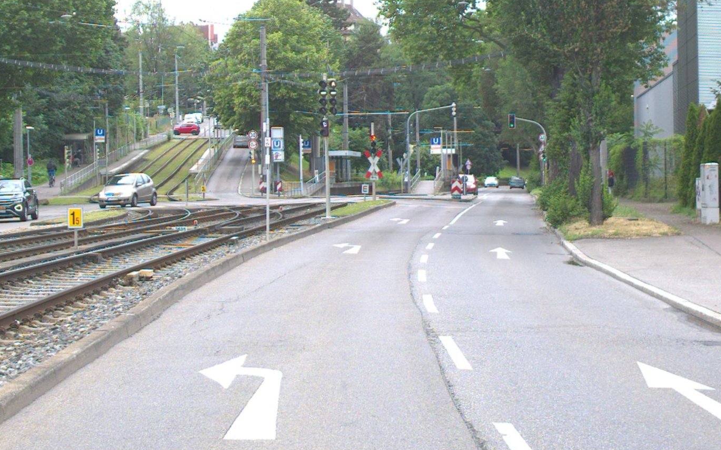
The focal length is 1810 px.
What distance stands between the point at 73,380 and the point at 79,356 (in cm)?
85

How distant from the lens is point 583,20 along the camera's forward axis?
43.1 metres

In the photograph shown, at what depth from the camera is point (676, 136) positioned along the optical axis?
3097 inches

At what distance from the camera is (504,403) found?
39.2 ft

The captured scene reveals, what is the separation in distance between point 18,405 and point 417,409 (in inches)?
99.8

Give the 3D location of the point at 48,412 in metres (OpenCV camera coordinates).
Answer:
(-1.96, 1.17, 11.34)

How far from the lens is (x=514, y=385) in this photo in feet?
43.5

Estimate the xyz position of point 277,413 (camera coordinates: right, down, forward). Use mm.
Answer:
(-520, 1173, 11384)

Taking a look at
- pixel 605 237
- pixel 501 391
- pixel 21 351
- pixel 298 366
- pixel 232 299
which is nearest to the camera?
pixel 501 391

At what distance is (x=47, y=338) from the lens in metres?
16.1

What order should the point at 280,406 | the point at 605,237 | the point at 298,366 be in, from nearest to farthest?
the point at 280,406, the point at 298,366, the point at 605,237

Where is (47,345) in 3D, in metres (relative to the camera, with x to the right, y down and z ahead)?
(-2.66, 1.01, 15.34)

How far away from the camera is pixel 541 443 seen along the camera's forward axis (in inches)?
408

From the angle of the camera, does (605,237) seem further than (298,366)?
Yes

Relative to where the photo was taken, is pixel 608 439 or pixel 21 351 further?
pixel 21 351

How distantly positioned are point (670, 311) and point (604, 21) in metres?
21.0

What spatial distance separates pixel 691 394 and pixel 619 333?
5405mm

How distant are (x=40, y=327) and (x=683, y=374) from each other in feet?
22.0

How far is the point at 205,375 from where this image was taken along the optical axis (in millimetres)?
13608

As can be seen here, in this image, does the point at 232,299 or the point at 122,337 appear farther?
the point at 232,299

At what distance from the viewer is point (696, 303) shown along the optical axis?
2228 centimetres

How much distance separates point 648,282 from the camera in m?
26.8

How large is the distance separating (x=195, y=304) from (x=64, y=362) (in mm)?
7344
